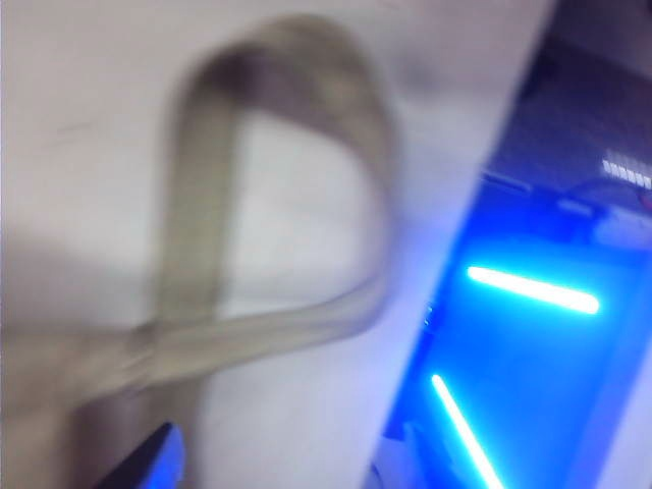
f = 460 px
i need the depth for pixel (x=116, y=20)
I'd say 0.174 meters.

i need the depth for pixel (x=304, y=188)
I'd say 0.189 meters.

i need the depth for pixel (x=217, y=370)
I'd say 0.192 meters.

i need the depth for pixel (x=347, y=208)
I'd say 0.192 meters.

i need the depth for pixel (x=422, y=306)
I'd say 0.201 meters.

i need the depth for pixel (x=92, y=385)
I'd say 0.186 meters.

